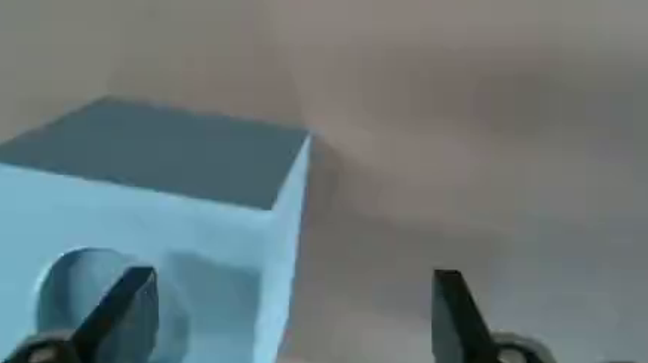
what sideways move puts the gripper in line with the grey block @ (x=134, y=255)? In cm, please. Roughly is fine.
5 centimeters to the left, more or less.
